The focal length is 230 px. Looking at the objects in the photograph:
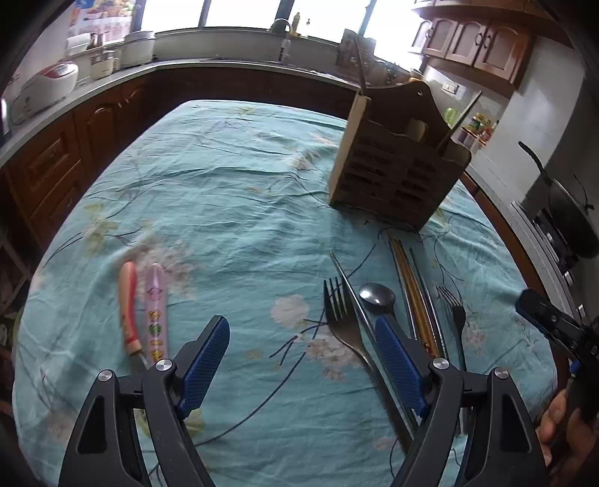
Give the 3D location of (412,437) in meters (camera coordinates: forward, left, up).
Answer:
(0.131, -0.088, -0.139)

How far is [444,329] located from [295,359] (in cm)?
16.5

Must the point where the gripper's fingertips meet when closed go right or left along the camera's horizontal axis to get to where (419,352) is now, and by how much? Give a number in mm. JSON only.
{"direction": "right", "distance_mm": 47}

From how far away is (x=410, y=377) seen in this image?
72 millimetres

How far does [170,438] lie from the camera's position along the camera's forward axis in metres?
0.042

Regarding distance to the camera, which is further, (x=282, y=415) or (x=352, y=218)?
(x=352, y=218)

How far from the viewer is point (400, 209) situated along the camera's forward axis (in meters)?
0.298

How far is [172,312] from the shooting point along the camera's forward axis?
0.530 ft

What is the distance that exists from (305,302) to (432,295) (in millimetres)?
152

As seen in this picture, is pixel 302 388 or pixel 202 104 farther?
pixel 202 104

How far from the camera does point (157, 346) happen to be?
0.139 metres

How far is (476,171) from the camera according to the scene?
613mm

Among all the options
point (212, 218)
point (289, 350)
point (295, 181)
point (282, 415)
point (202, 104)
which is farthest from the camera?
point (202, 104)

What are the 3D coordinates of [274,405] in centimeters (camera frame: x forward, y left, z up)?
(13.7, 1.6, -9.7)

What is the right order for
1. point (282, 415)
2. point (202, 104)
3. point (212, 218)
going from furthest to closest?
1. point (202, 104)
2. point (212, 218)
3. point (282, 415)

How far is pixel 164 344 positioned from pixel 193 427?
0.203 feet

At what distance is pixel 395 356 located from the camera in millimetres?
87

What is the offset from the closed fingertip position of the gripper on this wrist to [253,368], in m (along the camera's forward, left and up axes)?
(0.021, 0.031, -0.041)

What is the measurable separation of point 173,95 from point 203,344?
5.016 feet

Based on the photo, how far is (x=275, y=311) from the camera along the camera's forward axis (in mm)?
186

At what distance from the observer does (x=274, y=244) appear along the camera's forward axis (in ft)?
0.769

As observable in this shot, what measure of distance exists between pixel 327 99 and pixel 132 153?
113.0cm

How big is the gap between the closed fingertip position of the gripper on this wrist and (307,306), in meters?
0.067

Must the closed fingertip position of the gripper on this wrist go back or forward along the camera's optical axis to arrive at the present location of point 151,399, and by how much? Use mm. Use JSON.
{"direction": "back", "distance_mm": 77}

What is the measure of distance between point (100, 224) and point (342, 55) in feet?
5.725

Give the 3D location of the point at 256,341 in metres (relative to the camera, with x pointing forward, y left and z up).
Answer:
(0.166, 0.031, -0.060)

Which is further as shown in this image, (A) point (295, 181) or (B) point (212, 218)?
(A) point (295, 181)
